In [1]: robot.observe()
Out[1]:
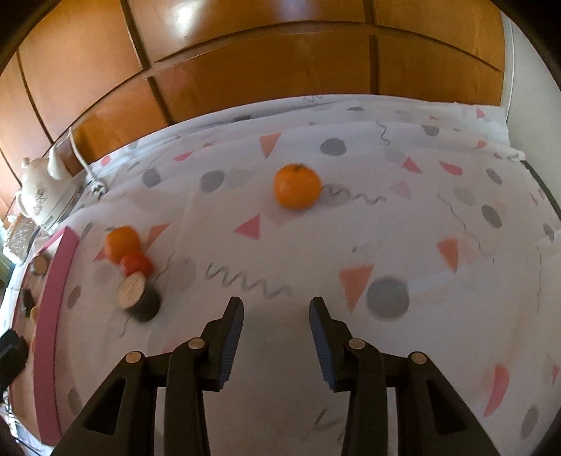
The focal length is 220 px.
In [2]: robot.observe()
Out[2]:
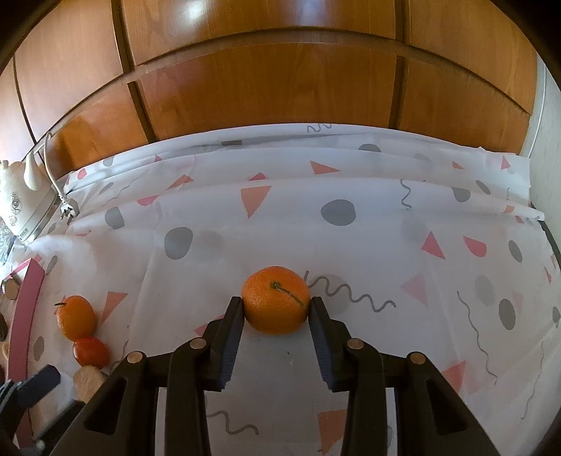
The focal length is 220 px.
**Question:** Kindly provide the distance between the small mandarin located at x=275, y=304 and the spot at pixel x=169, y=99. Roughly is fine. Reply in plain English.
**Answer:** It comes to 32 centimeters.

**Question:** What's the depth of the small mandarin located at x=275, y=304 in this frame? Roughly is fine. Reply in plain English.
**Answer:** Looks like 11 centimeters.

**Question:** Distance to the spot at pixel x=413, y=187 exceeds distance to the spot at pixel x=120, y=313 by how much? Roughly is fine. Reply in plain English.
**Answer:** Roughly 2 centimeters farther from the camera.

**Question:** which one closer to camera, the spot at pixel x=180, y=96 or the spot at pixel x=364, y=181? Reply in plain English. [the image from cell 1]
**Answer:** the spot at pixel x=364, y=181

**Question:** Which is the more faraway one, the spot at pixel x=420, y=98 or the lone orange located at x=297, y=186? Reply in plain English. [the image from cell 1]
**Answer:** The spot at pixel x=420, y=98 is further away.

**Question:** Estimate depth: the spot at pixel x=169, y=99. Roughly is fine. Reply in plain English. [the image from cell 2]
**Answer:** That's 24 centimeters.

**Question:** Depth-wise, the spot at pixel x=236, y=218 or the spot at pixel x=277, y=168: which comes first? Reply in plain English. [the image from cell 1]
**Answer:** the spot at pixel x=236, y=218

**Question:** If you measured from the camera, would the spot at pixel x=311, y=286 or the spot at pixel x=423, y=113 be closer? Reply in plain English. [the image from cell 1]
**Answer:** The spot at pixel x=311, y=286 is closest.

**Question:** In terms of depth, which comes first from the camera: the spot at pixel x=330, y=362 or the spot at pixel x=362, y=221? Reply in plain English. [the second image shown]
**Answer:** Closer: the spot at pixel x=330, y=362

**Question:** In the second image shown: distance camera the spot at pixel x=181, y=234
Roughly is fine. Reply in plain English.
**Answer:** It's roughly 18 centimeters from the lens.

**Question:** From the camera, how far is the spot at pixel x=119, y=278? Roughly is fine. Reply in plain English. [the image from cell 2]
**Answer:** I'd say 16 centimeters.

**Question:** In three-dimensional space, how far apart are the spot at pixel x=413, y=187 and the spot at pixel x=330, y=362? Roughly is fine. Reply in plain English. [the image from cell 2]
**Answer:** Just about 17 centimeters.

